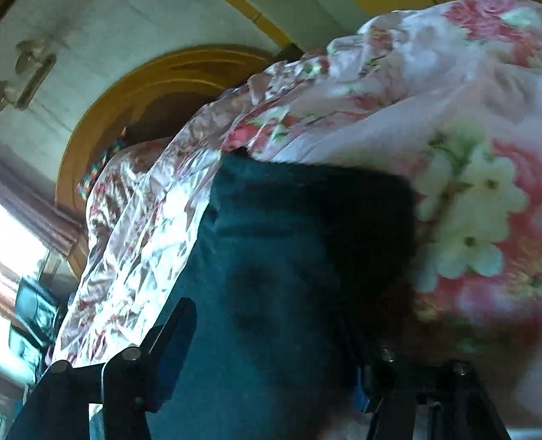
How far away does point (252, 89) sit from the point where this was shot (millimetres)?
around 676 mm
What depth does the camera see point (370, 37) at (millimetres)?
around 293 mm
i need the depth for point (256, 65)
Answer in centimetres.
around 168.6 cm
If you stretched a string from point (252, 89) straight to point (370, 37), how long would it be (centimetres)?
around 44.2 cm
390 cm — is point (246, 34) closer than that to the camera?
yes
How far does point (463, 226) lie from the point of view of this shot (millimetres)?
around 71 mm
